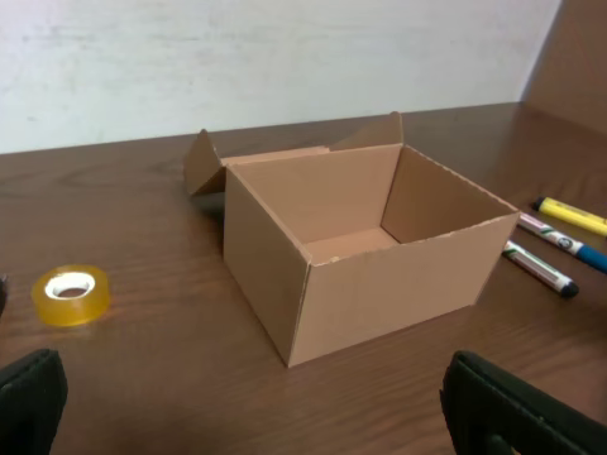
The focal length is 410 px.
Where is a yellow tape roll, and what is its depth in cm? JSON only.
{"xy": [63, 311], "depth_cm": 30.8}
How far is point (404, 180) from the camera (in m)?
0.41
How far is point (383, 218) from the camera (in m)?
0.45
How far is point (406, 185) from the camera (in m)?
0.41
